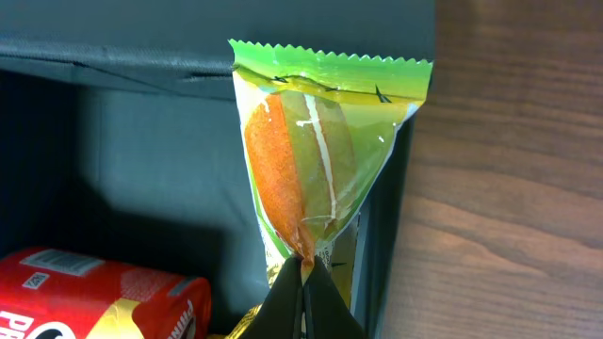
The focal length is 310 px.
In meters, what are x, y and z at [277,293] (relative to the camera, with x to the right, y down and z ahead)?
(-0.005, 0.030, 0.073)

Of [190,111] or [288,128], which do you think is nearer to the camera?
[288,128]

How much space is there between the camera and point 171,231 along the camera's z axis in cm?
19.3

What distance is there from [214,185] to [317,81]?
0.380ft

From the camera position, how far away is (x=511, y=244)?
16.6cm

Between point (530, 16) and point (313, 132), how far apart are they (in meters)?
0.148

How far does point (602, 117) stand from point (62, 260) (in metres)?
0.294

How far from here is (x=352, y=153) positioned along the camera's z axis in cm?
9.3

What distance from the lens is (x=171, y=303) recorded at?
150 millimetres

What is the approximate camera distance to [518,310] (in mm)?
168

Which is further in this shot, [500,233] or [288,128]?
[500,233]

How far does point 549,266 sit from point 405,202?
8.3 centimetres

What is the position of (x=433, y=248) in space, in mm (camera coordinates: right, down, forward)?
(76, 45, 172)

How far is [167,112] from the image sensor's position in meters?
0.187

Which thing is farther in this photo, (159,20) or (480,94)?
(480,94)

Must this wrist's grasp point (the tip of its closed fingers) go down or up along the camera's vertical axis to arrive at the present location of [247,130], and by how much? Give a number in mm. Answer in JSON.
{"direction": "up", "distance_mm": 46}

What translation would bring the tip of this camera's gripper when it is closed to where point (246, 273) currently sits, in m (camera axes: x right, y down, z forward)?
(-0.032, 0.030, 0.093)

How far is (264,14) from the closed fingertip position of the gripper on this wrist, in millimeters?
87

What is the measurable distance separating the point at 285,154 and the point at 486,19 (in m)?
0.143

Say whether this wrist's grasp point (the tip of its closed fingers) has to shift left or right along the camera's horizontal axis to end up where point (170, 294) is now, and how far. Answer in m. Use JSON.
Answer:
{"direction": "left", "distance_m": 0.065}

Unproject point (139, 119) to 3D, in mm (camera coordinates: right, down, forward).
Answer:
(-99, -30, 190)

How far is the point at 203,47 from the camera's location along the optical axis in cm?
9.9

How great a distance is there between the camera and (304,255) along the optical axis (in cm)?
8.8

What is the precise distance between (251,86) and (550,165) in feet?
0.537

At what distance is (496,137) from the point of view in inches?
6.40
